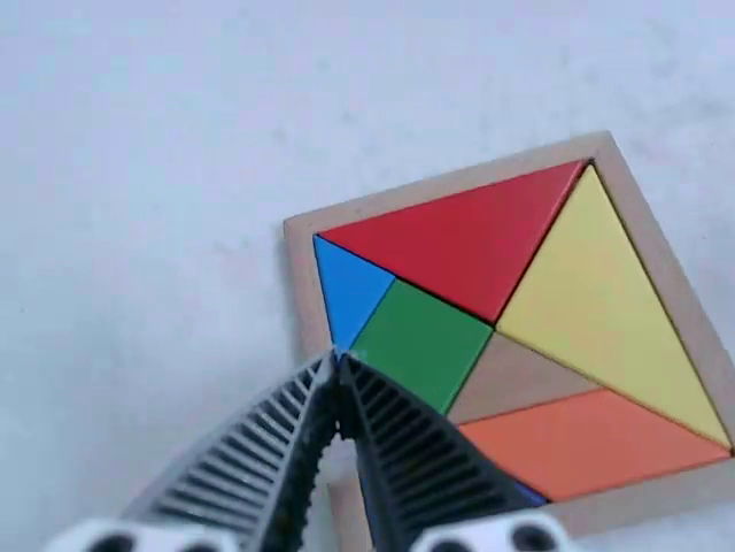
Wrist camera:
point <637, 84> or point <176, 510> nearer to camera
[a] point <637, 84>
[b] point <176, 510>
b
how much deeper in the frame is point <130, 205> than point <63, 530>
[a] 4.6 cm
[b] 1.0 cm
[c] 2.2 cm
[d] 0.5 cm
a
Which is nearest the camera out of point <505, 263> and point <74, 266>?
[a] point <74, 266>
[b] point <505, 263>
b
depth from camera for point <394, 165>
[a] 8.8 cm
[b] 4.1 cm
[c] 19.1 cm
[d] 41.5 cm
c
Measure how far point <176, 510> and point <74, 266> are from each other.
[a] 32.4 cm
[b] 6.8 cm
[c] 71.0 cm
[d] 14.8 cm
d
From point <505, 263>, how far is point <637, 84>?
[a] 18.7 cm
[b] 8.8 cm
b
